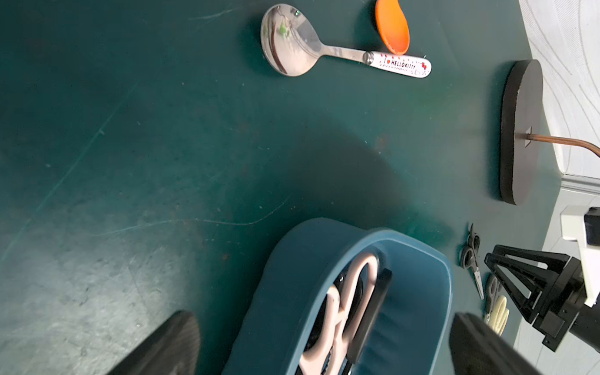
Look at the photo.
Camera-to-steel spoon located at (296, 41) range? (Unit: cm) Answer in JSON. Answer: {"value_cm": 16.1}
Camera-to-spot at pixel (180, 273) range? (Unit: cm) Answer in JSON. Answer: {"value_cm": 16.9}
Camera-to-spot at pixel (28, 257) range? (Unit: cm) Answer in JSON. Answer: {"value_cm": 13.0}
Camera-to-spot at pixel (118, 134) range? (Unit: cm) Answer in JSON. Answer: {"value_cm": 13.8}
